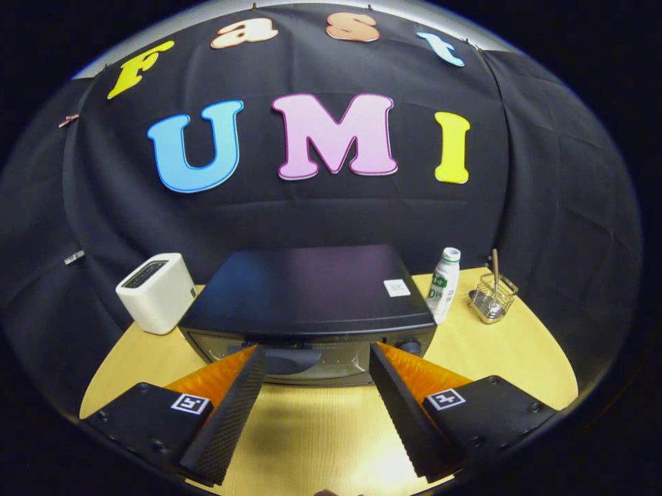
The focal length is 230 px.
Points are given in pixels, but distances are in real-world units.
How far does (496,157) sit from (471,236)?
0.435 m

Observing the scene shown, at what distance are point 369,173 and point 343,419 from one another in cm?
72.4

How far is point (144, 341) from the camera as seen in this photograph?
359 millimetres

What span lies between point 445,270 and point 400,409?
360mm

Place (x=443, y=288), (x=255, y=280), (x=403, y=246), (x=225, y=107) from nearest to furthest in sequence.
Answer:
(x=255, y=280)
(x=443, y=288)
(x=225, y=107)
(x=403, y=246)

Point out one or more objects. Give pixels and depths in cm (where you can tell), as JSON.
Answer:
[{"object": "bottle", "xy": [445, 284], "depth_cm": 38.7}, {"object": "table", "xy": [513, 352]}, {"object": "toaster oven", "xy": [308, 303], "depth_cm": 25.8}]

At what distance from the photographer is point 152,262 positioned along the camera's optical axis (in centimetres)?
46.2

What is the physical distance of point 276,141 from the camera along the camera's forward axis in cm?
60.3

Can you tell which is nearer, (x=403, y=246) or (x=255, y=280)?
(x=255, y=280)

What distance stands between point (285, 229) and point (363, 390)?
583 mm

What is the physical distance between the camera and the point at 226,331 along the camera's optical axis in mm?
213

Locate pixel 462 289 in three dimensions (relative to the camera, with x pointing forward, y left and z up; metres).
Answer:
(0.538, -0.363, -0.126)

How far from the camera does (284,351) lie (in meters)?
0.208

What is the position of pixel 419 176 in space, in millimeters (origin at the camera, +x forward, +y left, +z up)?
(703, -306, 283)

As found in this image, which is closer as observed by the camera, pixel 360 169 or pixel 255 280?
pixel 255 280

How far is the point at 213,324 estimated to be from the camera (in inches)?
8.67

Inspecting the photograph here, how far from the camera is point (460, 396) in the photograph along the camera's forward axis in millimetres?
60

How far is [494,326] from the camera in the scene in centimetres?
38.2
